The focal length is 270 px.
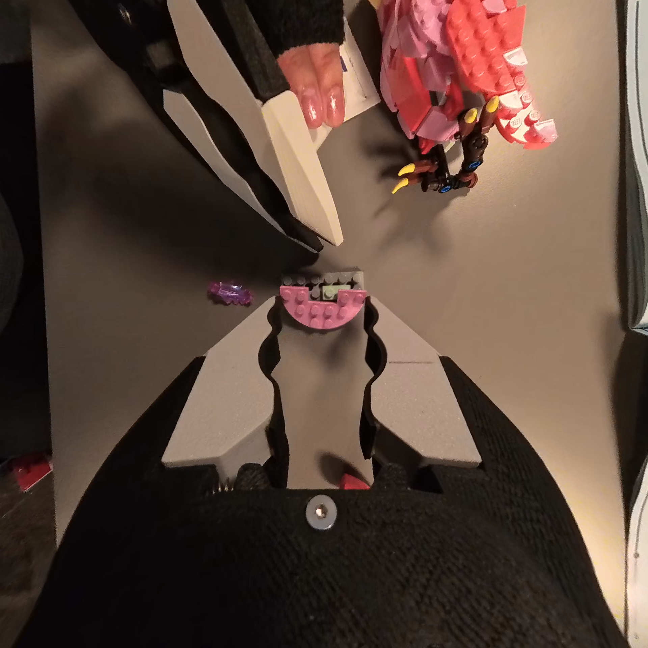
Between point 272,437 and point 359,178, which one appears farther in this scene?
point 359,178

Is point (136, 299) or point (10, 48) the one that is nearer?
point (136, 299)

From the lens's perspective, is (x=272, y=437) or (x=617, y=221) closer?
(x=272, y=437)

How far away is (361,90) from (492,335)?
16.3 centimetres

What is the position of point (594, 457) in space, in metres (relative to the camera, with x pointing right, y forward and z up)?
(0.155, 0.155, -0.076)

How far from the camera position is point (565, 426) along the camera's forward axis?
0.513 feet

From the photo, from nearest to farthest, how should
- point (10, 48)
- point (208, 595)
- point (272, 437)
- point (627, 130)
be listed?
point (208, 595) < point (272, 437) < point (627, 130) < point (10, 48)

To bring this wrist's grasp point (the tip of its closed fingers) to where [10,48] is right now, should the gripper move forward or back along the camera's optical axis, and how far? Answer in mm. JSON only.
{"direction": "forward", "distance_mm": 141}

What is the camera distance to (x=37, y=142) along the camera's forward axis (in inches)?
6.72

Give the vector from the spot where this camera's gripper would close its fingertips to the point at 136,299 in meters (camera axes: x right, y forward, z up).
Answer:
(-0.116, 0.015, 0.001)

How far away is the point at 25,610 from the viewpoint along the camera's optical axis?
0.87 m

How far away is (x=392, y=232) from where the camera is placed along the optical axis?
0.528 ft

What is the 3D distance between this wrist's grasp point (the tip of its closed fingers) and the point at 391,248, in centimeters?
5.1

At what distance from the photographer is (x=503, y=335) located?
0.16 meters

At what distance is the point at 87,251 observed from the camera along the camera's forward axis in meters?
0.17

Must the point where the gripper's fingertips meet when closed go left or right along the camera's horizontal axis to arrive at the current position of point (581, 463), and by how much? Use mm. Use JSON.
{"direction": "right", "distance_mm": 148}

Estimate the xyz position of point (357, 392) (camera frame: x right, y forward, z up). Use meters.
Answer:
(0.020, 0.163, -0.041)

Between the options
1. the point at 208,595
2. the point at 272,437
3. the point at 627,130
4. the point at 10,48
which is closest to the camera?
the point at 208,595

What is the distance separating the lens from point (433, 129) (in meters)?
0.14

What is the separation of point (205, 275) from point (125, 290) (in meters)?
0.05

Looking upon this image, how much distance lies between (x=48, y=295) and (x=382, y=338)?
20.8cm

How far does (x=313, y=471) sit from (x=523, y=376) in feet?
0.45

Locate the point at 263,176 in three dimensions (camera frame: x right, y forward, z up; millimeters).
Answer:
(-31, 139, 75)

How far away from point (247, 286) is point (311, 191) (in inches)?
2.82

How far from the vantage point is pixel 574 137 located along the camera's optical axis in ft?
0.51

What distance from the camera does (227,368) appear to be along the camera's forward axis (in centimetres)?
8.9

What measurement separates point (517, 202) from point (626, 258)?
0.07 m
